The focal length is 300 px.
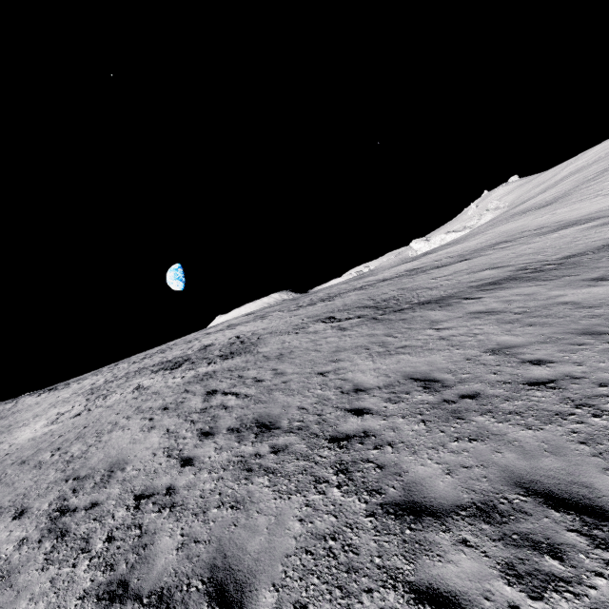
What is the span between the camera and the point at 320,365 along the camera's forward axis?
36.3 ft

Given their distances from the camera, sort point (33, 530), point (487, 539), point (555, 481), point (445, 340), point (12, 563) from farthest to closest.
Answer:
point (445, 340), point (33, 530), point (12, 563), point (555, 481), point (487, 539)

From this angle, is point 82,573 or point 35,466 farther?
point 35,466

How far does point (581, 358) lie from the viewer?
649cm

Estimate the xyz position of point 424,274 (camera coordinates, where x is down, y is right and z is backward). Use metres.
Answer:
(-2.66, 10.67, -27.00)

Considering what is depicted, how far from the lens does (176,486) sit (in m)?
6.17

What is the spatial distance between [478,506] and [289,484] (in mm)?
2848

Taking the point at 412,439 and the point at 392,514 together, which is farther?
the point at 412,439

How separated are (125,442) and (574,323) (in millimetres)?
13591

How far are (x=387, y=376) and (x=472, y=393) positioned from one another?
2.40 m

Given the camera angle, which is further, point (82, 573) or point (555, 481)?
point (82, 573)

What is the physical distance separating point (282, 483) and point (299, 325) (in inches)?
646

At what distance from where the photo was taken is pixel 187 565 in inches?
164

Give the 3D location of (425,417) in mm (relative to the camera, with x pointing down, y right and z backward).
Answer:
(2219, 2388, -5992)

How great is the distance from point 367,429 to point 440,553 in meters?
2.80

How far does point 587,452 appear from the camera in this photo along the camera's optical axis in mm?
4121

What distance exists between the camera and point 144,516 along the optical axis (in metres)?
5.55

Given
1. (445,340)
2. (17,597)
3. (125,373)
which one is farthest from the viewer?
(125,373)

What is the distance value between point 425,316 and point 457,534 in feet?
35.6

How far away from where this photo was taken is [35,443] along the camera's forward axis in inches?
547

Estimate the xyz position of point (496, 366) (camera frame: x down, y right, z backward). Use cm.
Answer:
(147, 452, -718)

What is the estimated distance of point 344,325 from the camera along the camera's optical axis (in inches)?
656

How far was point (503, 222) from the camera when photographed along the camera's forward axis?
46.9m
